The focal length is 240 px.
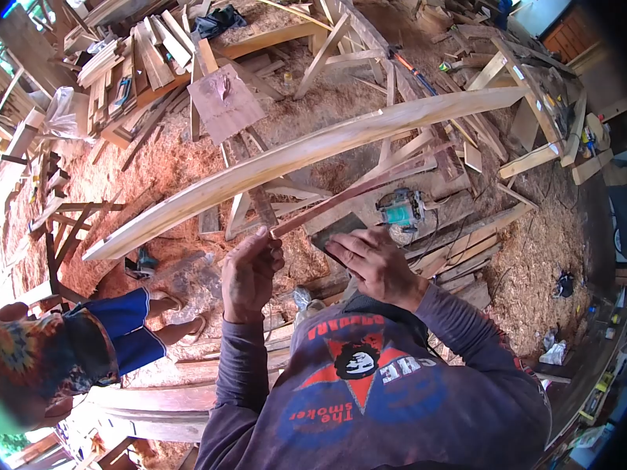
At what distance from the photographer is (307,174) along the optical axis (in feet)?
5.06

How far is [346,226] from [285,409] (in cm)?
31.6

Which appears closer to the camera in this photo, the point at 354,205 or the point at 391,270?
the point at 391,270

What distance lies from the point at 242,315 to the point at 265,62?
6.392ft

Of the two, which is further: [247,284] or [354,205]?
[354,205]

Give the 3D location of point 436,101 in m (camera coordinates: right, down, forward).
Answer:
(0.377, -0.402, 0.577)

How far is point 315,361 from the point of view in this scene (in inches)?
14.47

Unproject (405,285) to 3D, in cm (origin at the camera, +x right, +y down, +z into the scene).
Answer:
(14.2, 7.7, 34.4)

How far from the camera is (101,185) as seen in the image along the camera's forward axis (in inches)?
58.47

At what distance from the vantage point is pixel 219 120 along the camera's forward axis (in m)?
0.73

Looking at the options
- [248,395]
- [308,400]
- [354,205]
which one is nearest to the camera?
[308,400]

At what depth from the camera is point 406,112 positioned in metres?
0.60

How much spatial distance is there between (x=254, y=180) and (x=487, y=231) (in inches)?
71.27

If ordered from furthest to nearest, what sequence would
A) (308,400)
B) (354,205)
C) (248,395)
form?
(354,205) → (248,395) → (308,400)

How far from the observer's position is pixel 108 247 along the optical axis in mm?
568

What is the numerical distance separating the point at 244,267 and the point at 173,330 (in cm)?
131.0

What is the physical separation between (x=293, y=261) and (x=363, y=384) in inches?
48.99

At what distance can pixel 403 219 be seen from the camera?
54.50 inches

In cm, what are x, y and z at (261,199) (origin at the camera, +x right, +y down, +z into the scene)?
(-16.4, -11.4, 74.6)

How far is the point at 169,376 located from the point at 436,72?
3.61 m

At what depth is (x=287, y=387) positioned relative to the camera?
1.050 feet

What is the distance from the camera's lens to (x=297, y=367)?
1.242ft

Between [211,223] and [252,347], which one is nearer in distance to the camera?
[252,347]
